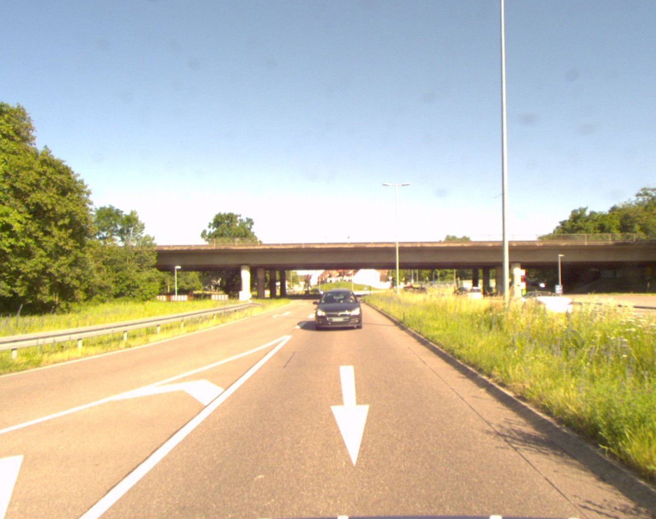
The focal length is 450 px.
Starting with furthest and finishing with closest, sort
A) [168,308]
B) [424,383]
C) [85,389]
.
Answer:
[168,308] > [85,389] > [424,383]

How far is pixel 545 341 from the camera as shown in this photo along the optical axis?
734 centimetres

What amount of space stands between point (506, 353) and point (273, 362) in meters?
5.07

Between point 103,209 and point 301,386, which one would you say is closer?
point 301,386

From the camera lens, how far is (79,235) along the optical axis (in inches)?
958

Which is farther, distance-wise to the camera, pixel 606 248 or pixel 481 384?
pixel 606 248

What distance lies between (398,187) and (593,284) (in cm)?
5539

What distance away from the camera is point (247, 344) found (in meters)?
14.0

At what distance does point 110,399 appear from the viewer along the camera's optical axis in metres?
7.45

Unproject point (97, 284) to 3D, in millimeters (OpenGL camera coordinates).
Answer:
(-23737, -2720, -47440)

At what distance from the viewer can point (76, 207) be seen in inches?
890

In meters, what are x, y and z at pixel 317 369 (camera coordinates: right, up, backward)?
(-0.21, -2.28, -9.16)

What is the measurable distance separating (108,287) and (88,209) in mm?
28111

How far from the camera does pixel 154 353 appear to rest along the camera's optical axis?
13.2 metres

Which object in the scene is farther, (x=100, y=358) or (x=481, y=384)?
(x=100, y=358)

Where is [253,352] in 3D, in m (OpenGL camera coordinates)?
(-2.00, -2.54, -12.14)

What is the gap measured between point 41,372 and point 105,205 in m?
43.1

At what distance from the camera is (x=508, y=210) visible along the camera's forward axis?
1304 cm

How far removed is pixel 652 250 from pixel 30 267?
61350 millimetres

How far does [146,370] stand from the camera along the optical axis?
1024 centimetres

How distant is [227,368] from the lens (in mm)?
9829

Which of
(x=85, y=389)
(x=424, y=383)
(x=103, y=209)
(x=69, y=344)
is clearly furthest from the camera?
(x=103, y=209)

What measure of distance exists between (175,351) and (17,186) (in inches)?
489
